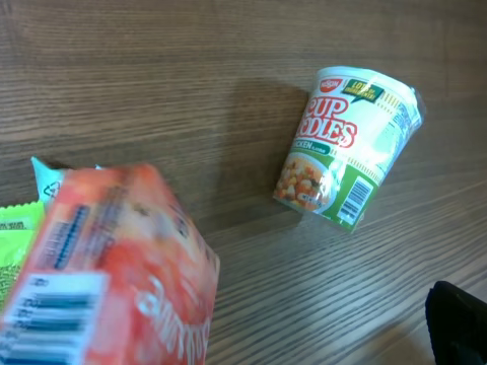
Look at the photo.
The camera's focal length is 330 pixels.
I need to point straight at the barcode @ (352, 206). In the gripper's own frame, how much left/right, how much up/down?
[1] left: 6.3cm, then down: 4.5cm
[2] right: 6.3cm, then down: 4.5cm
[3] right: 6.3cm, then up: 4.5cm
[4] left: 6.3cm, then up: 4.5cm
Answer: 2
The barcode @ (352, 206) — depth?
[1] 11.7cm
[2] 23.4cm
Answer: 2
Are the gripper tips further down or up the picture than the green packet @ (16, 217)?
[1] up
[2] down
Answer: 2
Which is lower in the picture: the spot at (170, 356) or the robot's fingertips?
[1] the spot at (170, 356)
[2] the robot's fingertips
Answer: 1
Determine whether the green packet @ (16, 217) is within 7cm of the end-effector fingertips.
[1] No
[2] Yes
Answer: 1
